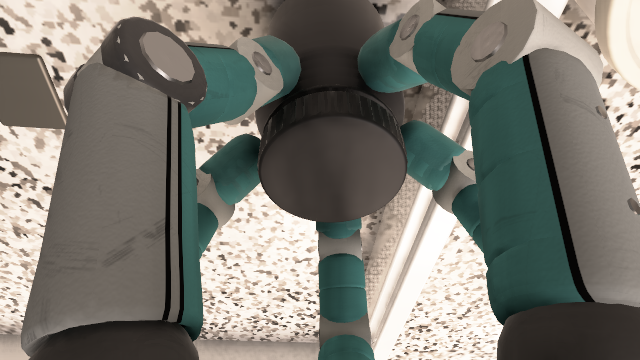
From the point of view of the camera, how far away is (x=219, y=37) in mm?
186

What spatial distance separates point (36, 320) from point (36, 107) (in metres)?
0.21

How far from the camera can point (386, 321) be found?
11.19 inches

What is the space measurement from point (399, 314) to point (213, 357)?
21.3 cm

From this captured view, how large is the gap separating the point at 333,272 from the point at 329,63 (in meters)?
0.07

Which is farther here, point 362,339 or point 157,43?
point 362,339

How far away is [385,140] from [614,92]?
0.17 m

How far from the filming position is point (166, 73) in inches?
2.63

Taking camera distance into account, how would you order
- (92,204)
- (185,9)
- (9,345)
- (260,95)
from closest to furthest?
(92,204), (260,95), (185,9), (9,345)

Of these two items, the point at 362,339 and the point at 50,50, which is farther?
the point at 50,50

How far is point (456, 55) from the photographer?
0.08m

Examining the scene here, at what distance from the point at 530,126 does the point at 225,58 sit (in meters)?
0.06

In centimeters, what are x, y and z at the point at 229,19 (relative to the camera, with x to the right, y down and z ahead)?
(-4.0, -7.1, 18.1)

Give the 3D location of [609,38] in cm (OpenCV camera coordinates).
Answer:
(9.4, -4.6, 13.1)

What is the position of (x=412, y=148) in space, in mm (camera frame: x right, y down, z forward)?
(31, -11, 137)

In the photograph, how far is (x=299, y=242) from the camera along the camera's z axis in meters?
0.30

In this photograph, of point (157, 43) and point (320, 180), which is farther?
point (320, 180)

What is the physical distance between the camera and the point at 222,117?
0.09 metres

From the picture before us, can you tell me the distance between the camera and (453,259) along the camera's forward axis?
313 millimetres

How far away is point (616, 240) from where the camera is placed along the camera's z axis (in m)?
0.04

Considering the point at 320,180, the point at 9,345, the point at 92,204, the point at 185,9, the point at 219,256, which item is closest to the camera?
the point at 92,204

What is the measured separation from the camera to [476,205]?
124 millimetres

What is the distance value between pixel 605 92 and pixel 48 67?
0.915 feet
